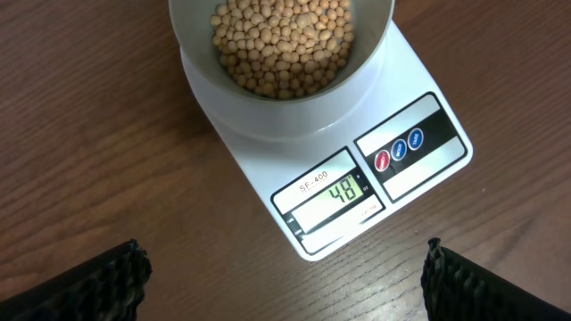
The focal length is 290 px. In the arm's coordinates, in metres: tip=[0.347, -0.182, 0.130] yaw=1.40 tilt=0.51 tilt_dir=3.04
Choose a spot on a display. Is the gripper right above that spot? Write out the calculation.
Display: at (332, 198)
Going straight down, the gripper lands at: (292, 215)
Error right in the image ≈ 0.029 m
Error up in the image ≈ 0.013 m
Image right, in the arm's axes = (cos(yaw), sin(yaw)) = (cos(1.40), sin(1.40)) = (0.170, 0.985)
Image up, in the arm's axes = (-sin(yaw), cos(yaw)) = (-0.985, 0.170)
Move = error right × image right + error up × image up = 0.029 × (0.170, 0.985) + 0.013 × (-0.985, 0.170) = (-0.008, 0.031) m
New position = tip + move = (0.347, -0.182) + (-0.008, 0.031) = (0.339, -0.151) m
Length of the move = √((-0.008)² + 0.031²) = 0.032 m
Lined up (within 0.02 m)? 0.032 ≥ 0.02, so no
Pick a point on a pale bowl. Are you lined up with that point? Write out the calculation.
Pale bowl: at (285, 102)
Going straight down, the gripper lands at: (292, 215)
Error right in the image ≈ -0.002 m
Error up in the image ≈ 0.067 m
Image right, in the arm's axes = (cos(yaw), sin(yaw)) = (cos(1.40), sin(1.40)) = (0.170, 0.985)
Image up, in the arm's axes = (-sin(yaw), cos(yaw)) = (-0.985, 0.170)
Move = error right × image right + error up × image up = -0.002 × (0.170, 0.985) + 0.067 × (-0.985, 0.170) = (-0.066, 0.009) m
New position = tip + move = (0.347, -0.182) + (-0.066, 0.009) = (0.281, -0.173) m
Length of the move = √((-0.066)² + 0.009²) = 0.067 m
Lined up (within 0.02 m)? 0.067 ≥ 0.02, so no
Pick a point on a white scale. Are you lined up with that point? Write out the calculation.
White scale: at (406, 134)
Going straight down, the gripper lands at: (292, 215)
Error right in the image ≈ 0.082 m
Error up in the image ≈ 0.060 m
Image right, in the arm's axes = (cos(yaw), sin(yaw)) = (cos(1.40), sin(1.40)) = (0.170, 0.985)
Image up, in the arm's axes = (-sin(yaw), cos(yaw)) = (-0.985, 0.170)
Move = error right × image right + error up × image up = 0.082 × (0.170, 0.985) + 0.060 × (-0.985, 0.170) = (-0.045, 0.091) m
New position = tip + move = (0.347, -0.182) + (-0.045, 0.091) = (0.302, -0.091) m
Length of the move = √((-0.045)² + 0.091²) = 0.102 m
Lined up (within 0.02 m)? 0.102 ≥ 0.02, so no
